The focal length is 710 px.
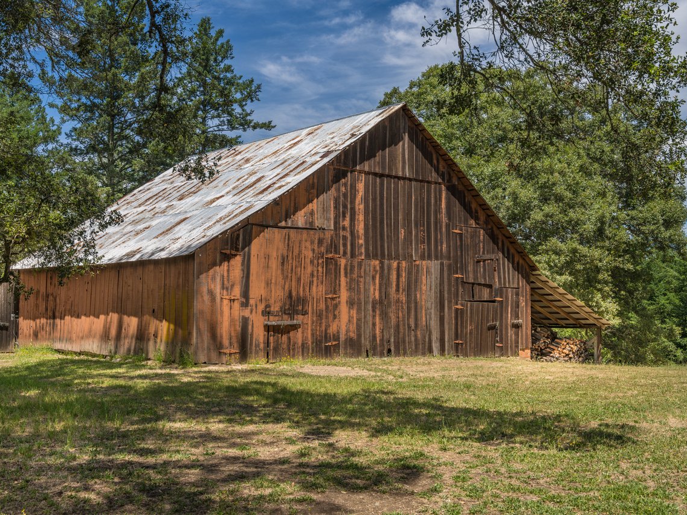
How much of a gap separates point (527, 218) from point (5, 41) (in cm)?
2668

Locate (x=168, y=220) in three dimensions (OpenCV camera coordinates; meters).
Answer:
(-5.33, -1.12, 21.84)

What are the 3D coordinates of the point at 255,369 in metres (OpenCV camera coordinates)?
(-2.04, 2.58, 16.54)

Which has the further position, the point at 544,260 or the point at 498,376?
the point at 544,260

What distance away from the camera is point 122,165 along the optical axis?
45.0m

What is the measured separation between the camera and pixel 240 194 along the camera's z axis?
67.1ft

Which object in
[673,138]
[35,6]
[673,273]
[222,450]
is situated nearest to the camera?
[222,450]

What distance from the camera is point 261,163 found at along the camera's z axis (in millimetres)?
23406

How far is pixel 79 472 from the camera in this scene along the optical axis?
690 cm

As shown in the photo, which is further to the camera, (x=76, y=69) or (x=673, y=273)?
(x=673, y=273)

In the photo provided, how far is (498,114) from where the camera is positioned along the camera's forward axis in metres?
38.8

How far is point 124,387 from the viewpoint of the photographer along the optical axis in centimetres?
1312

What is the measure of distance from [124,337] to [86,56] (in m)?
8.44

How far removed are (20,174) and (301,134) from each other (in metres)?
11.8

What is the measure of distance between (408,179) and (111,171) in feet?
91.0

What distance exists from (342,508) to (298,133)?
20.5m

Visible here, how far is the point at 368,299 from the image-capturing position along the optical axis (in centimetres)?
2028

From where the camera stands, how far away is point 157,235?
20483 mm

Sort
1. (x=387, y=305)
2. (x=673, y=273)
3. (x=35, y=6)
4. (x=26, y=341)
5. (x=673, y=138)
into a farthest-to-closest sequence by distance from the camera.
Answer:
(x=673, y=273) > (x=26, y=341) > (x=387, y=305) > (x=35, y=6) > (x=673, y=138)

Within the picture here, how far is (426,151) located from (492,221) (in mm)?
3537

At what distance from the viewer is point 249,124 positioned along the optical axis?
45.3 m

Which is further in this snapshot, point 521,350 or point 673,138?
point 521,350

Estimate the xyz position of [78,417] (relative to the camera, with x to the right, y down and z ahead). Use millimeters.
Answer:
(-3595, 2175, 9731)
